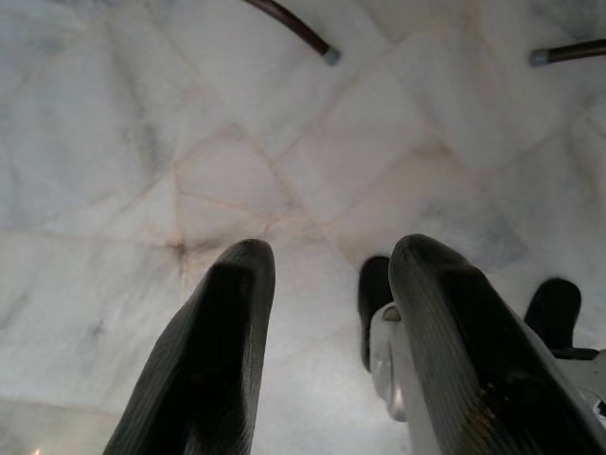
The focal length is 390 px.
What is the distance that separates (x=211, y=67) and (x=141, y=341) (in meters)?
0.498

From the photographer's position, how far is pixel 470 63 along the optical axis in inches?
25.08

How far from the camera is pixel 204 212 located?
2.212 ft

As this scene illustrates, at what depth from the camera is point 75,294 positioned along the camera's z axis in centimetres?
69.5

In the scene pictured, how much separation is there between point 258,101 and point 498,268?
49.3 cm

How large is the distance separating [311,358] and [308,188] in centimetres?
29.1

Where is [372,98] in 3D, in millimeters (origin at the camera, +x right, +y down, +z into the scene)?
(111, -216, 648)

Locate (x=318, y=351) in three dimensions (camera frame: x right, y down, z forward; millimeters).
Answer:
(21, 212, 659)

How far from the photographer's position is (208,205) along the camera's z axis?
673 millimetres

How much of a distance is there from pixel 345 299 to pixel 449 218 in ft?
0.723

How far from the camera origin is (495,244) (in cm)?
64.0

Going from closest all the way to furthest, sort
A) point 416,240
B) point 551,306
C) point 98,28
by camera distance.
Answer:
point 416,240, point 551,306, point 98,28

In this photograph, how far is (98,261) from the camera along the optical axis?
69.1cm

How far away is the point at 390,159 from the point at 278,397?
17.69 inches

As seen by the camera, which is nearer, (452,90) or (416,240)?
(416,240)

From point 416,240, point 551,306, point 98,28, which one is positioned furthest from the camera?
point 98,28

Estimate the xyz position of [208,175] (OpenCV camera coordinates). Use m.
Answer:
(-0.170, -0.089, 0.672)

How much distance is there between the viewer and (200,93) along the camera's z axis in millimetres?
670

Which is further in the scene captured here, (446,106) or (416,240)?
(446,106)

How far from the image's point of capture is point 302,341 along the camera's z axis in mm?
661

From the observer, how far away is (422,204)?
64.6 cm

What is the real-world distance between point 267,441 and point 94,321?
0.375 meters
